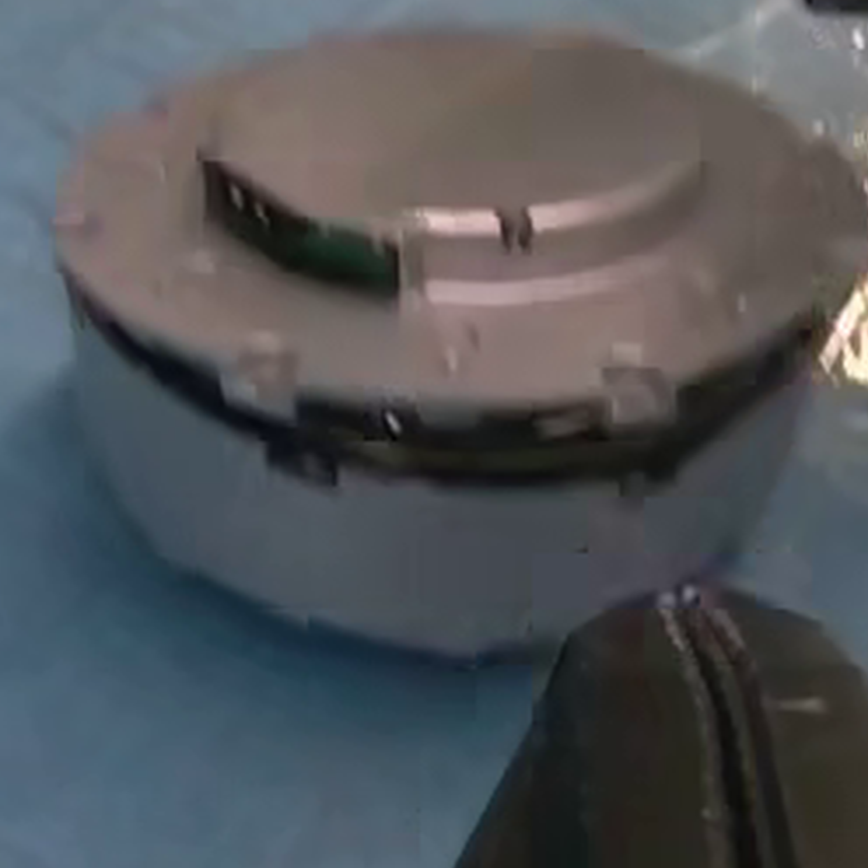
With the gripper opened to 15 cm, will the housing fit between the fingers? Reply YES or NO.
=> YES
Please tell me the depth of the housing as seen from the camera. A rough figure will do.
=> about 13 cm
